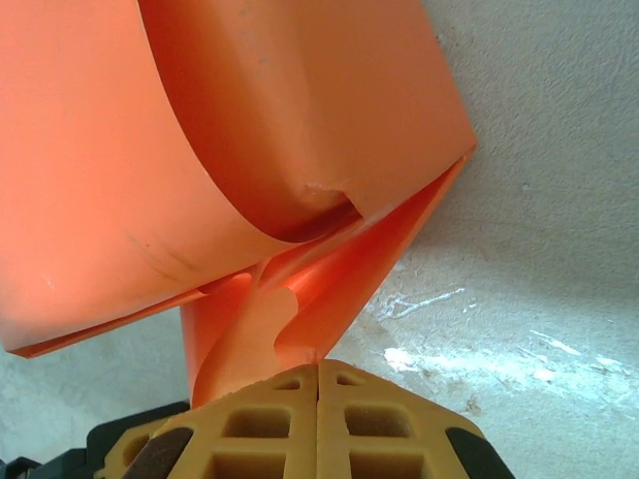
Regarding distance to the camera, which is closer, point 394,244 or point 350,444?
point 350,444

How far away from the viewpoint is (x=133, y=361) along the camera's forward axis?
24.1 cm

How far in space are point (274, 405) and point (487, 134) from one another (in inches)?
3.24

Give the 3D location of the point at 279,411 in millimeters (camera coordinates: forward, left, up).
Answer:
(72, 7, -30)

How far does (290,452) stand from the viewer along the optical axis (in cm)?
5.9

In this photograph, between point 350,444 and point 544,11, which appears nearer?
point 350,444

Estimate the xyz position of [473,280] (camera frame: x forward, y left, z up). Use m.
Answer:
(0.115, -0.044, -0.012)

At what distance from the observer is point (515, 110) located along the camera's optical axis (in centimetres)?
9.9

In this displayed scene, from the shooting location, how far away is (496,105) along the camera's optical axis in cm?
10.1

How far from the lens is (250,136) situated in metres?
0.070

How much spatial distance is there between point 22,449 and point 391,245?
20.50 inches

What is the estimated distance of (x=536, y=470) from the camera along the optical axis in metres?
0.119

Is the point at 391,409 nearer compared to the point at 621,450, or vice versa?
the point at 391,409

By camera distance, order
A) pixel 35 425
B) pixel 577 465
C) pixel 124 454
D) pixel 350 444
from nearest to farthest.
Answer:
pixel 350 444 → pixel 577 465 → pixel 124 454 → pixel 35 425

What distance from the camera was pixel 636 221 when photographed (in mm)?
91

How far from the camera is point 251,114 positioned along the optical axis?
0.226 ft

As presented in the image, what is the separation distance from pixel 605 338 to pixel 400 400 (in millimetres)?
63

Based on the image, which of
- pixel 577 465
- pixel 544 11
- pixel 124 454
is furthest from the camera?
pixel 124 454

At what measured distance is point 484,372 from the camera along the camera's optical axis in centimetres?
12.0

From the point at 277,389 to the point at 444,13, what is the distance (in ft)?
0.321

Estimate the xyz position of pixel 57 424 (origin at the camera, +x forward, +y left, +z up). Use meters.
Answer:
(0.348, 0.226, -0.159)
